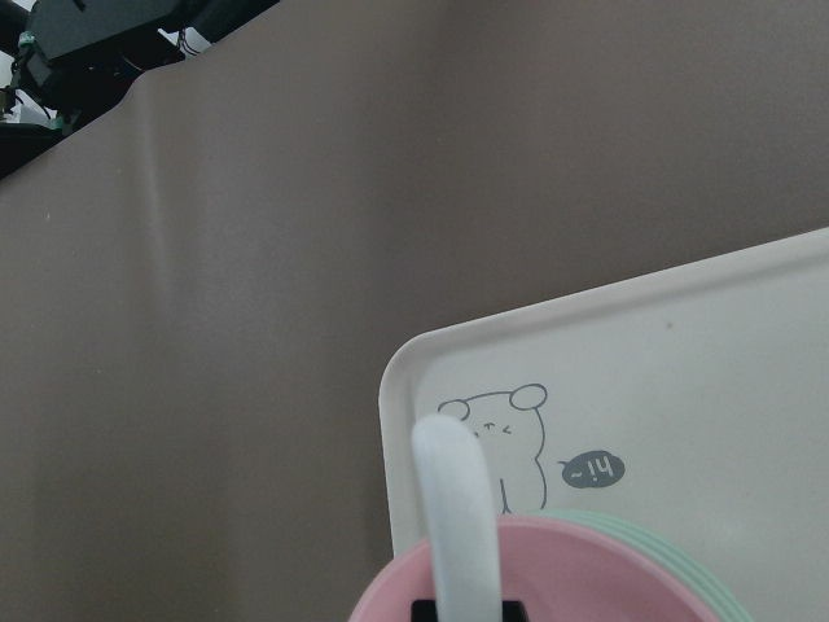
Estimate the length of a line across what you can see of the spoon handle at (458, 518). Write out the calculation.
Actual span ≈ 2.4 cm
Edge pixels: (427, 524), (495, 513)
Apparent span = √((495 - 427)² + (524 - 513)²) = 69 px
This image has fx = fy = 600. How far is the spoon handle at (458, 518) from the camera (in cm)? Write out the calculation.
Depth = focal length × actual span / apparent span = 600 × 2.4 / 69 = 20.9 cm
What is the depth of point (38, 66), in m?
0.596
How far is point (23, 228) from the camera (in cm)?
58.0
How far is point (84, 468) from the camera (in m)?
0.457
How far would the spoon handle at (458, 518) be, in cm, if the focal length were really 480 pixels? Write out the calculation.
Depth = focal length × actual span / apparent span = 480 × 2.4 / 69 = 16.7 cm
